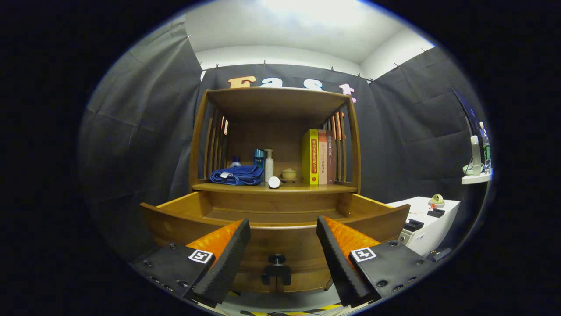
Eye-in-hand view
Out of the countertop near <333, 188> and the white pump bottle near <269, 166>, which is closer in?
The countertop.
What's the depth of the small lidded jar near <289, 174> in this frame?
69.7 centimeters.
Tell me the distance between the camera and the folded blue towel near <236, 176>.
48.9 centimeters.
Please tell me the depth of the point at <284, 115> as seen from the camera.
69.4 centimeters.
